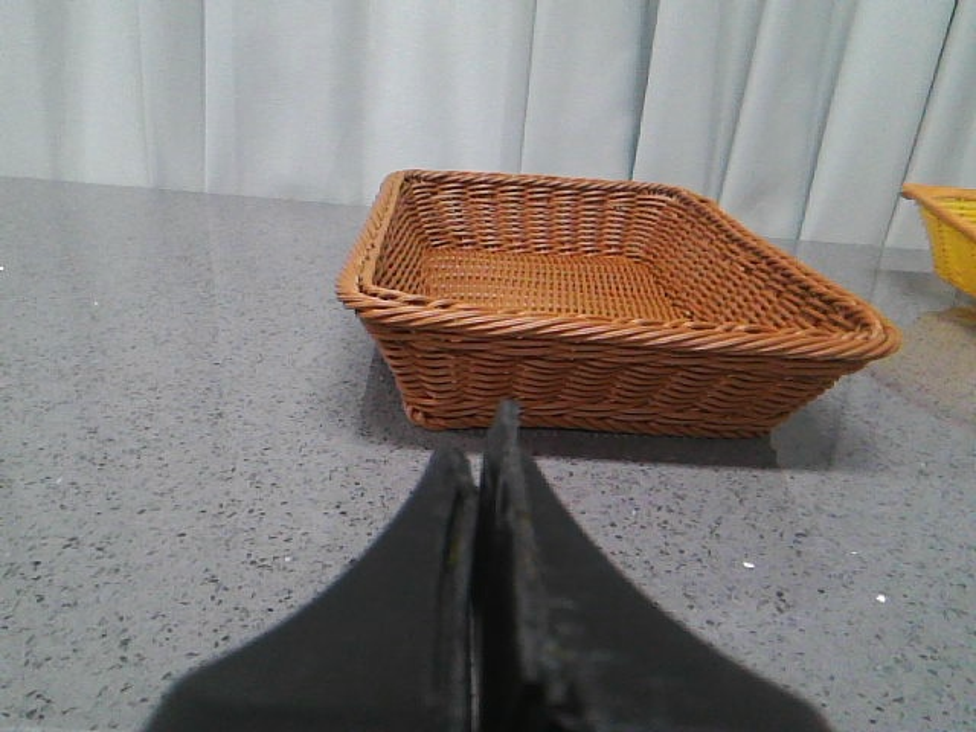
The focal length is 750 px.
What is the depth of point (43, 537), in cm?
25.0
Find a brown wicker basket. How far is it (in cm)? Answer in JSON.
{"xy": [612, 374], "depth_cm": 31.3}
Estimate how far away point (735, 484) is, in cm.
31.8
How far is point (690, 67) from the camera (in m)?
0.727
